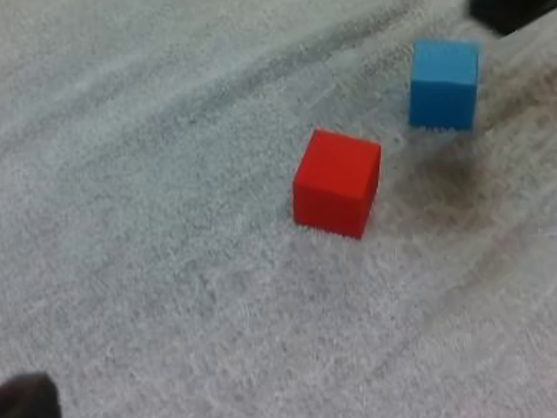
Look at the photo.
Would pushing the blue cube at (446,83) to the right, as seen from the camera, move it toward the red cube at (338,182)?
no
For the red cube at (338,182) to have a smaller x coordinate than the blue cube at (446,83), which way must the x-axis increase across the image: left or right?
right
